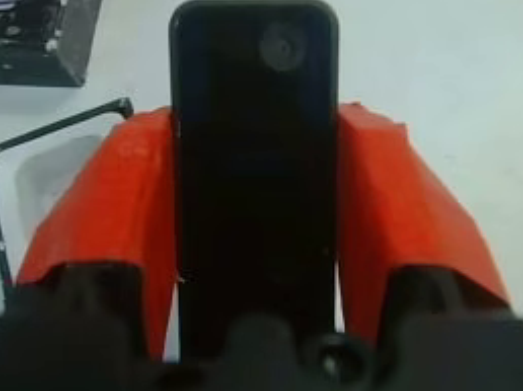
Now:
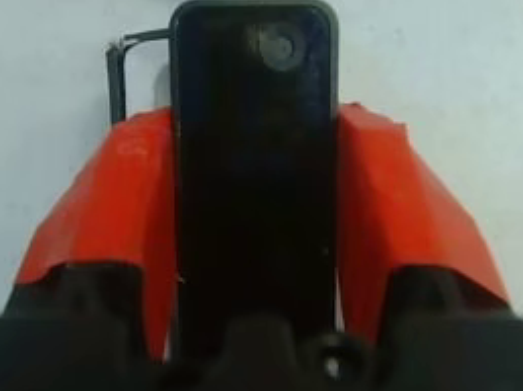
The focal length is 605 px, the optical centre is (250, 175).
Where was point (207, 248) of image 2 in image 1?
moved
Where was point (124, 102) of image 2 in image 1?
out of view
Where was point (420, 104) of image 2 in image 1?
hidden
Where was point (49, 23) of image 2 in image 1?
out of view
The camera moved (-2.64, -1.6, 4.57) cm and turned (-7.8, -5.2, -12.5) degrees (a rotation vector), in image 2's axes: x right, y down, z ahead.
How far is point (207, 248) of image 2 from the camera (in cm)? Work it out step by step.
Match in image 1: it moved, so can't triangulate
Estimated depth ≈ 11.4 cm
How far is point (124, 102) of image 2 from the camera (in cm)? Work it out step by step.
Match in image 1: out of view, so can't triangulate
Estimated depth ≈ 13.2 cm
